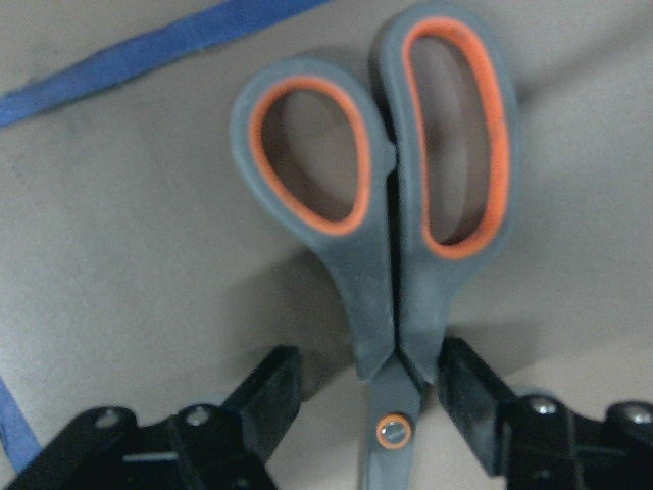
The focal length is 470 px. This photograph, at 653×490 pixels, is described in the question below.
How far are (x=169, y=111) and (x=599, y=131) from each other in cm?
12.5

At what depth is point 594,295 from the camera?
0.474 ft

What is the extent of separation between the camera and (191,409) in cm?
10.2

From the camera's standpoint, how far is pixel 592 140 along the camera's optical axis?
14.1 cm

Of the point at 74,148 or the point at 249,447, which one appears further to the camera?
the point at 74,148

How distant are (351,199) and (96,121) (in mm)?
74

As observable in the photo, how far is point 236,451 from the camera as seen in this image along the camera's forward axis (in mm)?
90

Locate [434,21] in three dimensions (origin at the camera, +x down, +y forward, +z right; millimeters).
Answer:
(-59, 126, 28)

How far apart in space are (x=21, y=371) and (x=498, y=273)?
140mm

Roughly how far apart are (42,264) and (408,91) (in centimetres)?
11.1

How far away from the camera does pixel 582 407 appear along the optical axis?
0.484 feet

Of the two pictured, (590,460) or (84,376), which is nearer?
(590,460)

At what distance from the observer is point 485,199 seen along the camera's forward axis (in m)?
0.14

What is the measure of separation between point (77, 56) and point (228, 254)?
0.220 ft

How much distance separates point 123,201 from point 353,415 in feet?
0.30

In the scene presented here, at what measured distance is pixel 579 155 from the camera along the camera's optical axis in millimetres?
141

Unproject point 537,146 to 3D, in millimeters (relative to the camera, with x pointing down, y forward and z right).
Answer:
(-29, 139, 61)

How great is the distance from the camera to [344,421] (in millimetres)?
141

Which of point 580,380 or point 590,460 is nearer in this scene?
point 590,460

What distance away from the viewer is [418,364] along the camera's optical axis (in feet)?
0.45

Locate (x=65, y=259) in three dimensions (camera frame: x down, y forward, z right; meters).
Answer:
(0.004, 0.131, -0.074)
